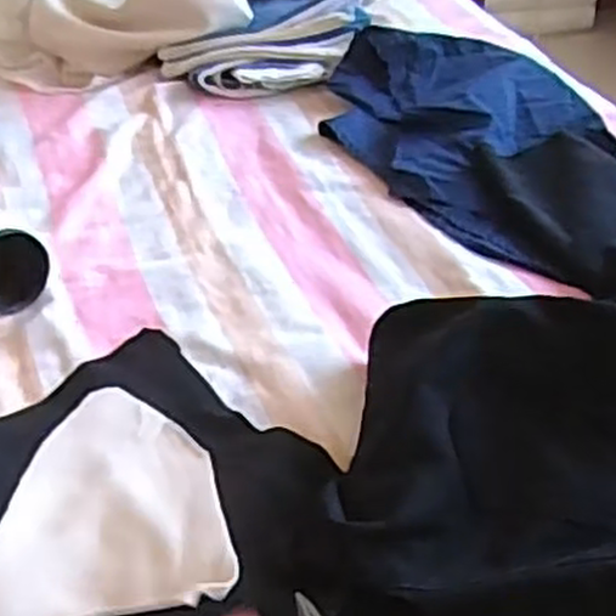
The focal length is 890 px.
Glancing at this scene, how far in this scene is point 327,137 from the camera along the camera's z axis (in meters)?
0.852

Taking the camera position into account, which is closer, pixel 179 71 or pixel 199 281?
pixel 199 281

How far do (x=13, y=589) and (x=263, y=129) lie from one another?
518 mm

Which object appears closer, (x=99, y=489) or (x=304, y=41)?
(x=99, y=489)

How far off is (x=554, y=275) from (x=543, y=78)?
286 mm

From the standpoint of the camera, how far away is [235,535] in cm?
48.2

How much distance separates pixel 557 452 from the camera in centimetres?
50.9

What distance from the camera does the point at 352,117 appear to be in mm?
854

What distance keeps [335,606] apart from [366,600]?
1.6 cm

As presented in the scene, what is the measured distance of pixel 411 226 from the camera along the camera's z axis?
0.742 m

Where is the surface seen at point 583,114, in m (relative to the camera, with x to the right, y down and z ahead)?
(0.260, -0.182, 0.838)

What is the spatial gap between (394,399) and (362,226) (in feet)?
0.825

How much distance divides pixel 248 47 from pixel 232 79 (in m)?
0.038

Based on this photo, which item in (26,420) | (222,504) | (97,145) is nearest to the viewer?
(222,504)

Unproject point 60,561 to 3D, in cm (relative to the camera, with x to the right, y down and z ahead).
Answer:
(-13.5, 13.9, 48.9)

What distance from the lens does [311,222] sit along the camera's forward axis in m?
0.757

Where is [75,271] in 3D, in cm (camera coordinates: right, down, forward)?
(-17.6, -2.6, 70.9)

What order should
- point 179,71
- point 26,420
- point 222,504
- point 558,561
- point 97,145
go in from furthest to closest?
1. point 179,71
2. point 97,145
3. point 26,420
4. point 222,504
5. point 558,561

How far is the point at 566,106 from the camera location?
84.7 cm

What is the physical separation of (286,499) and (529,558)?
0.461 feet

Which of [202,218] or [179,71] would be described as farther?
[179,71]

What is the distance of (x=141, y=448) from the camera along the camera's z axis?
55.1 cm

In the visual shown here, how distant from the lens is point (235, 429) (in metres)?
0.561
